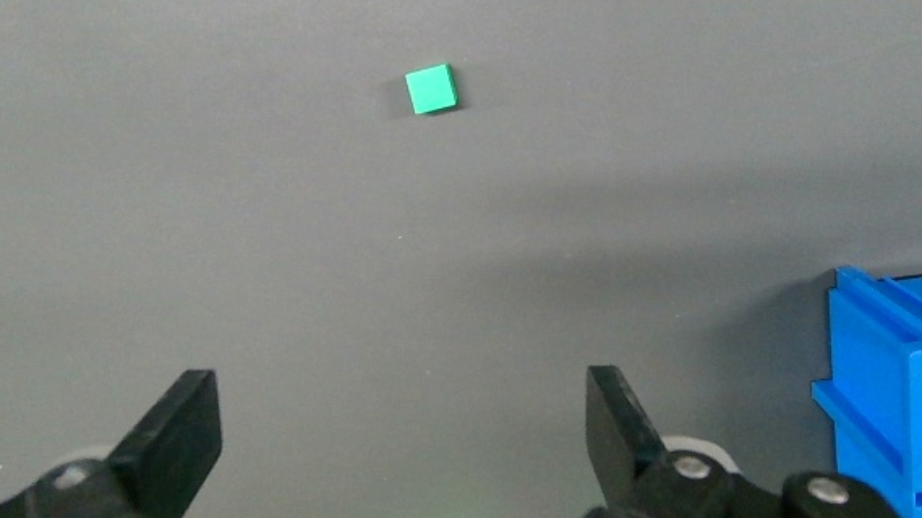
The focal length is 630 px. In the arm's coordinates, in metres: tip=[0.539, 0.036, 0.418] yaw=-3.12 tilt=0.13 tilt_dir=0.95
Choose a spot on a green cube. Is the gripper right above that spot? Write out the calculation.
Green cube: pixel (433, 93)
Going straight down, the gripper lands at: (468, 152)
Error right in the picture: about -0.027 m
Error up in the picture: about 0.057 m
Picture right, in the arm's axes = (cos(yaw), sin(yaw)) = (cos(-3.12), sin(-3.12)) = (-1.000, -0.022)
Picture up, in the arm's axes = (-sin(yaw), cos(yaw)) = (0.022, -1.000)
Move = error right * picture right + error up * picture up = -0.027 * (-1.000, -0.022) + 0.057 * (0.022, -1.000) = (0.028, -0.056) m
New position = tip + move = (0.539, 0.036) + (0.028, -0.056) = (0.567, -0.020) m
Distance to move = sqrt(0.028^2 + (-0.056)^2) = 0.063 m
Lined up (within 0.02 m)? 0.063 >= 0.02, so no
